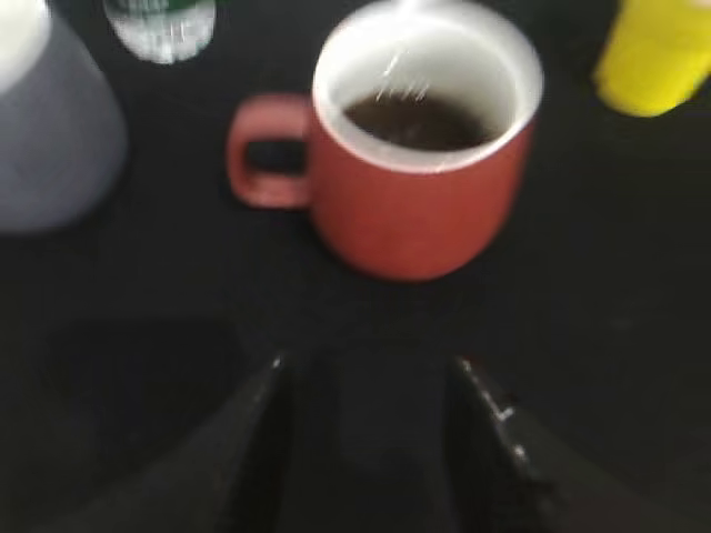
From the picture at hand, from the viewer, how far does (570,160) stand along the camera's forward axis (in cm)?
27.8

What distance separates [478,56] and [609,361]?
13.6 cm

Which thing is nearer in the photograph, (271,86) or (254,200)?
(254,200)

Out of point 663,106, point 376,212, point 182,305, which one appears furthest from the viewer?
point 663,106

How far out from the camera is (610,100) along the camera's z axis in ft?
0.974

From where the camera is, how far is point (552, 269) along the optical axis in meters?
0.249

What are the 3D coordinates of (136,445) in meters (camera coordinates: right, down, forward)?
(-0.085, 0.077, 0.214)

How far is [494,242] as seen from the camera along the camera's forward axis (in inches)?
10.06

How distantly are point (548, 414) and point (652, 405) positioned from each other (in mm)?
43

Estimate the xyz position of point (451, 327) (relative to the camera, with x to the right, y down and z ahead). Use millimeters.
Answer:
(41, 34, 236)

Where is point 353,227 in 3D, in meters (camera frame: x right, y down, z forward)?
(-0.001, -0.008, 0.213)

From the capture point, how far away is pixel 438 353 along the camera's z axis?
231 mm

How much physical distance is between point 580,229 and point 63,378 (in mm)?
236

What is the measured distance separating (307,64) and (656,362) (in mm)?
228

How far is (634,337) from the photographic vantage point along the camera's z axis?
23.5cm

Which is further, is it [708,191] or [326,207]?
[708,191]

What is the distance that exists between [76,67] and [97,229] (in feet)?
0.241

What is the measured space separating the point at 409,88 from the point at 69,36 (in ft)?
0.460

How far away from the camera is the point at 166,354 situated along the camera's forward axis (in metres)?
0.231

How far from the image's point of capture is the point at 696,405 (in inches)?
8.72

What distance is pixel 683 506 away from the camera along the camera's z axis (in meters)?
0.205

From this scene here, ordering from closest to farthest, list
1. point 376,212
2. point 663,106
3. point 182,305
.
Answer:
1. point 376,212
2. point 182,305
3. point 663,106

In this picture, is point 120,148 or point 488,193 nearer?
point 488,193
